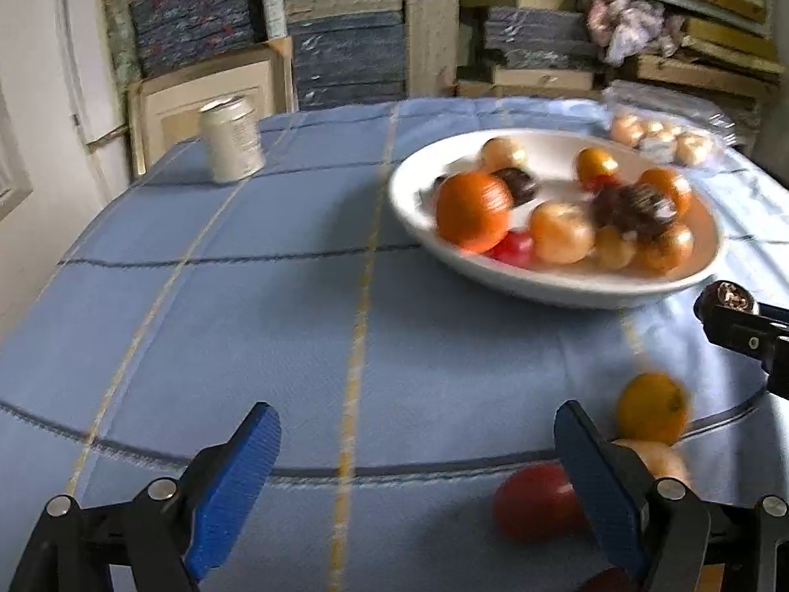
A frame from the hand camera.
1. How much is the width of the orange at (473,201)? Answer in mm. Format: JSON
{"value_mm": 41}
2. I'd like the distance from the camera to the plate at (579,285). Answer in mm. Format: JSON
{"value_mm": 191}
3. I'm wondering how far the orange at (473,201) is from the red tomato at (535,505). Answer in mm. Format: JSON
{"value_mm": 151}
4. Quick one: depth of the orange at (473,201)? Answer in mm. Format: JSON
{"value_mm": 211}
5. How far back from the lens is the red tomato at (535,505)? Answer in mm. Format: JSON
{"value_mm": 129}
